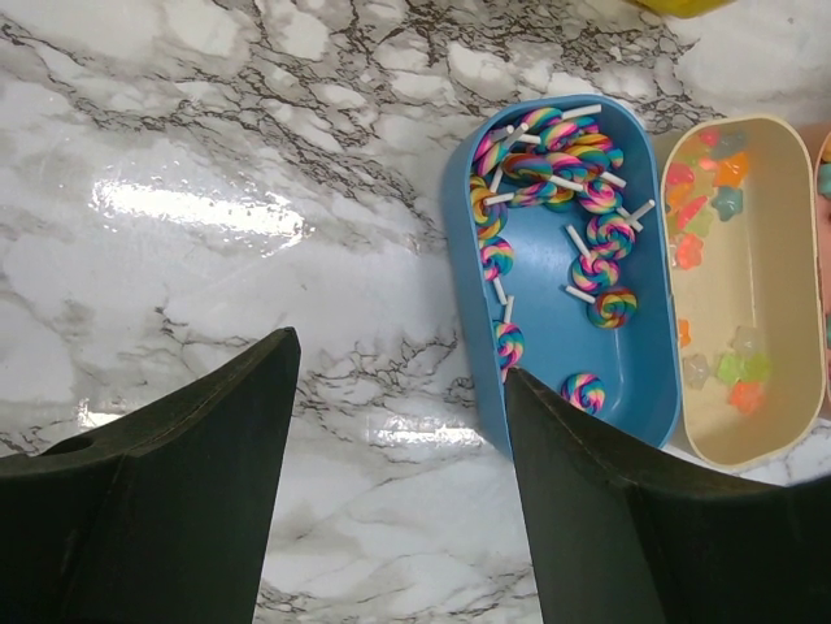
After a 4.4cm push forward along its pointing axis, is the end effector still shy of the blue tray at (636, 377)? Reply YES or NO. YES
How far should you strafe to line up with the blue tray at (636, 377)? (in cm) Around 13.2cm to the right.
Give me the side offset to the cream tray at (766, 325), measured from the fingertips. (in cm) Should be 22.7cm to the right.
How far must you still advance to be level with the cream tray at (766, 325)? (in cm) About 12.0cm along the axis.
